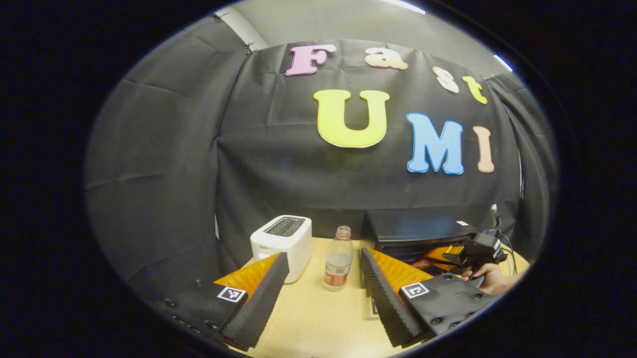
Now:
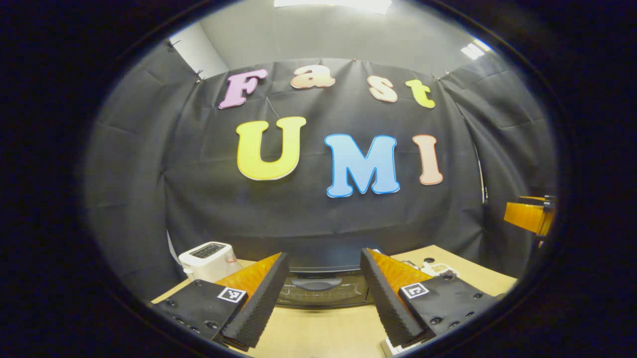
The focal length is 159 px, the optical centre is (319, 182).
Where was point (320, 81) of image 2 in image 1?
[394, 63]
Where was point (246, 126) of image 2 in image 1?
[325, 93]
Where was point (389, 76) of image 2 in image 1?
[448, 69]
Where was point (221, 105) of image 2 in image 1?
[288, 72]
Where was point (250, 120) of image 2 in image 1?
[328, 88]
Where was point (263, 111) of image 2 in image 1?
[340, 81]
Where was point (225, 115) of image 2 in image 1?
[295, 82]
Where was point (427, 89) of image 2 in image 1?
[479, 87]
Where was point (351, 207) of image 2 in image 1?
[424, 184]
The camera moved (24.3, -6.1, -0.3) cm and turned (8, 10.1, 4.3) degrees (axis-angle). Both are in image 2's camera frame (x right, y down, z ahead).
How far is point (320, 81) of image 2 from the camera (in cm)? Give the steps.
Match in image 1: (394, 63)
Lens distortion: too large to triangulate
Depth ≈ 74.2 cm
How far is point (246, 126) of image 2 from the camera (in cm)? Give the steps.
Match in image 1: (325, 93)
Lens distortion: too large to triangulate
Depth ≈ 69.5 cm
